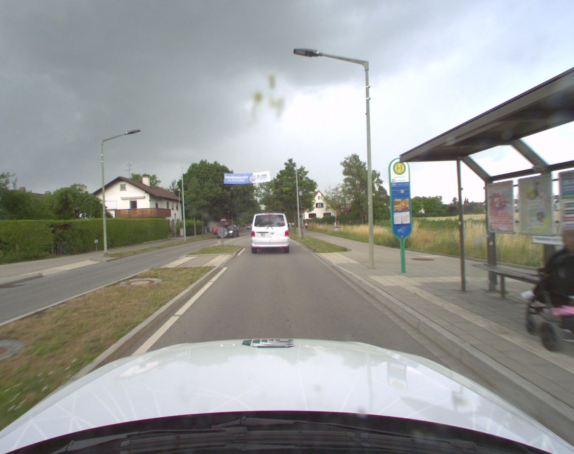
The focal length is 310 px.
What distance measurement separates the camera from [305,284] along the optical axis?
303 inches

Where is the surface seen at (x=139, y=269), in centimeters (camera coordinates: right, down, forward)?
(-547, 155, 1121)

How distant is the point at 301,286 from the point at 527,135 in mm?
4906

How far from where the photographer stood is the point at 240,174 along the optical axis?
29.6m

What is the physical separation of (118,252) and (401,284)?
17163mm

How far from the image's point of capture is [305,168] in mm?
35003

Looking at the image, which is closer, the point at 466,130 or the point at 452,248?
the point at 466,130

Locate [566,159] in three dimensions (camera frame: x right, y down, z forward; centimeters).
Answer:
(390, -94, 473)

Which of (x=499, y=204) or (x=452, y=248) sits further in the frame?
(x=452, y=248)

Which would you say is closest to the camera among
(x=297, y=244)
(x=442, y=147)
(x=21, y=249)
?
(x=442, y=147)

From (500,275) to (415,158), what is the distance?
2.41 m

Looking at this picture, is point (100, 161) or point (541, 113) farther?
point (100, 161)

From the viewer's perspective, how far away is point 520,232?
540cm

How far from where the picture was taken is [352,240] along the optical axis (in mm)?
25646

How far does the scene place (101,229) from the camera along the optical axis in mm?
19426

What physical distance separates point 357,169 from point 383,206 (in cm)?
1073

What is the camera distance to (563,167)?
4713mm

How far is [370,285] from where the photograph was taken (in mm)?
6736

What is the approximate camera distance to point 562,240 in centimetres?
402

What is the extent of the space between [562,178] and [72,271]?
14.1m

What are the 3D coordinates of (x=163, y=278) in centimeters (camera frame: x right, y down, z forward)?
(-347, 142, 855)

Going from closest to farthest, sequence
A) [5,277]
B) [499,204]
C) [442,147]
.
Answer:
1. [442,147]
2. [499,204]
3. [5,277]

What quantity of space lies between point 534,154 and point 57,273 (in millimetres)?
13986
